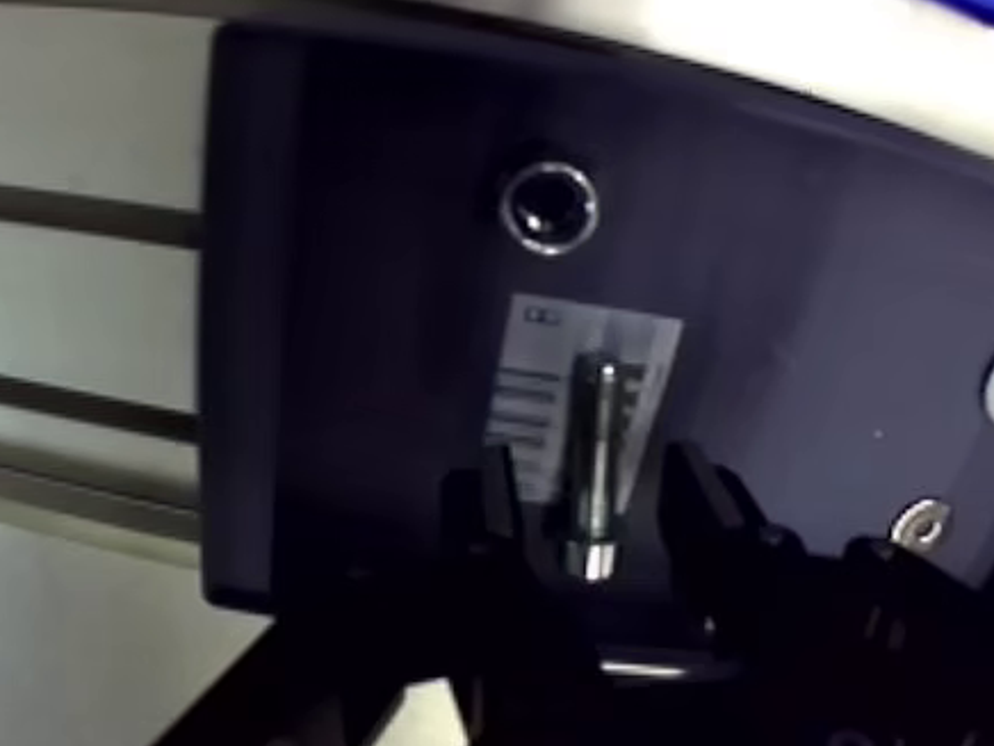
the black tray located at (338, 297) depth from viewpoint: 18 cm.
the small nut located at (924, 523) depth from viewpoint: 20 cm.
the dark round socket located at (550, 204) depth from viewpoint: 16 cm.
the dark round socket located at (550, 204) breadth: 2 cm.
